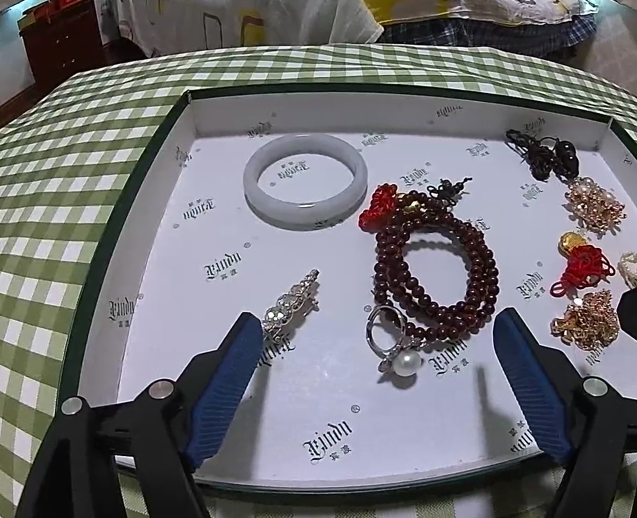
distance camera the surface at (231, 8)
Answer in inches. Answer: Approx. 21.1 in
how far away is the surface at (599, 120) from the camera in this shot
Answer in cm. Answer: Approx. 19.7 cm
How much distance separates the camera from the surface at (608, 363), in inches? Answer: Approx. 4.8 in
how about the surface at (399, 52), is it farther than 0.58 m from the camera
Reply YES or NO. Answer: NO
